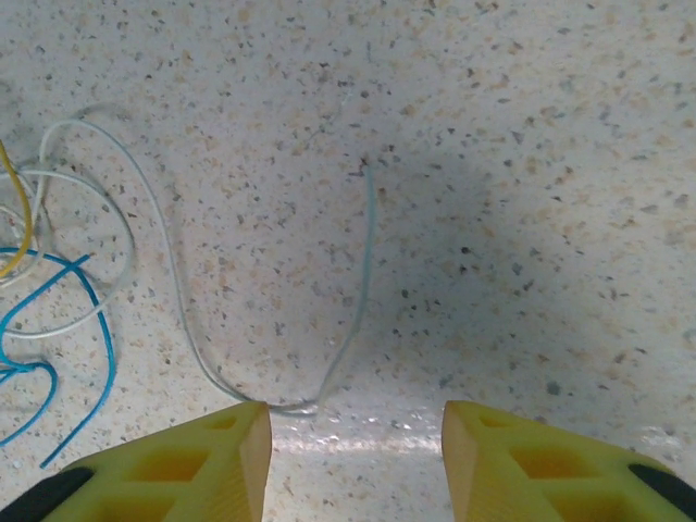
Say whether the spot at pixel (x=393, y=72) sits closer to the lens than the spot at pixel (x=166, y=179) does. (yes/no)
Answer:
Yes.
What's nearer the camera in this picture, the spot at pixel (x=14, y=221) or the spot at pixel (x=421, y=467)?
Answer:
The spot at pixel (x=421, y=467).
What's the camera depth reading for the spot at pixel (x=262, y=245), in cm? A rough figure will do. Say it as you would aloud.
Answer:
Fourteen centimetres.
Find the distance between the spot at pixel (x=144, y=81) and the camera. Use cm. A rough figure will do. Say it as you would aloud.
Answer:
Fifteen centimetres.
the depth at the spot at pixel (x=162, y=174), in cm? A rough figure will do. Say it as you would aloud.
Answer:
Fifteen centimetres.
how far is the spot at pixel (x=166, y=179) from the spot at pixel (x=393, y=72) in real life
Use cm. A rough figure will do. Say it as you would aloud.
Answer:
Eight centimetres.
